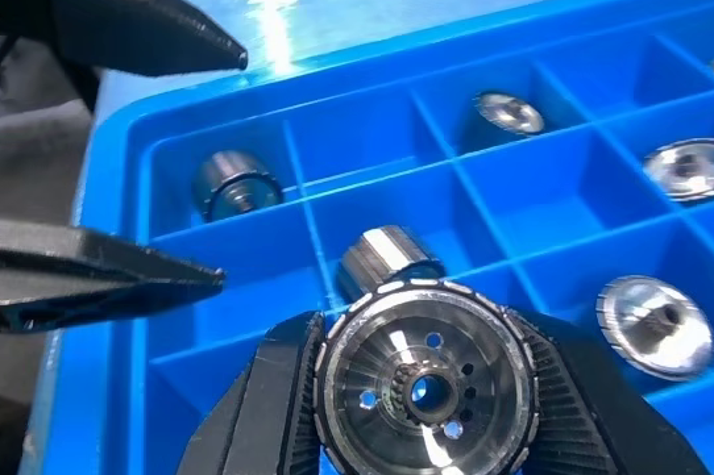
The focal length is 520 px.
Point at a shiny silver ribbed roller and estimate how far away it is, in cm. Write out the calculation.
Location: (387, 254)
Edge pixels: (338, 271), (426, 248)
Size in pixels = √((426 − 338)² + (271 − 248)²) = 91 px
True size ≈ 3.0 cm
Distance = focal length × true size / size in pixels = 520 × 3.0 / 91 = 17.1 cm
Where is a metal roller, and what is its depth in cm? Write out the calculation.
Location: (428, 392)
Edge pixels: (316, 396), (536, 396)
Size in pixels = 536 − 316 = 220 px
True size ≈ 3.4 cm
Distance = focal length × true size / size in pixels = 520 × 3.4 / 220 = 8.0 cm
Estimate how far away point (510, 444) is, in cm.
7.7
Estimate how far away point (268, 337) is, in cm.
8.4
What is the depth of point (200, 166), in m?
0.202
